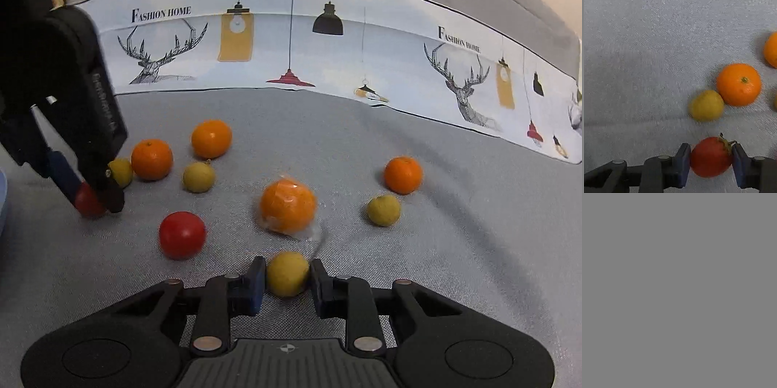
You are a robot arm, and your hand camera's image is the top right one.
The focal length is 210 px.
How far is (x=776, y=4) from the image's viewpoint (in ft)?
0.666

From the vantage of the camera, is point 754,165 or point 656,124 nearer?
point 754,165

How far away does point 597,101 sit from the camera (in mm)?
186

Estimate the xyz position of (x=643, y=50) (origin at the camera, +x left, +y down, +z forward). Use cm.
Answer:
(3.6, -4.3, 19.5)

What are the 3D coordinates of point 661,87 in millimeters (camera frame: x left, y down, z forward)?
(17, -8, 186)

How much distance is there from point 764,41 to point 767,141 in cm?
9.9

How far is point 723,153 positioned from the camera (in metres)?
0.137

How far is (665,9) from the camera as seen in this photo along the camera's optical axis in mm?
204

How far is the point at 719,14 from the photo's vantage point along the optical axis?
201mm

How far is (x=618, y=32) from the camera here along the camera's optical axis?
0.200 metres

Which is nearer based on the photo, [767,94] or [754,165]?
[754,165]

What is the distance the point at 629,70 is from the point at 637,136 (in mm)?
61

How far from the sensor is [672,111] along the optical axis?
0.182 meters

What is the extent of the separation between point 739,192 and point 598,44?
7.67 inches

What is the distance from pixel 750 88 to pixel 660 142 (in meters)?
0.089

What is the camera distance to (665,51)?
0.194m

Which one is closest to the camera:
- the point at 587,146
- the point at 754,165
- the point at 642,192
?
the point at 642,192

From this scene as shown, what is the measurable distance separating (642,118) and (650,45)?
0.069 m

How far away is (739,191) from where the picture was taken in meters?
0.164

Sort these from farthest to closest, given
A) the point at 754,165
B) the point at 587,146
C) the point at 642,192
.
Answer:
the point at 587,146
the point at 754,165
the point at 642,192

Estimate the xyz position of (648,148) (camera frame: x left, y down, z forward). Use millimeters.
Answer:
(29, 45, 176)

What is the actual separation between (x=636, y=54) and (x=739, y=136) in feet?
0.399
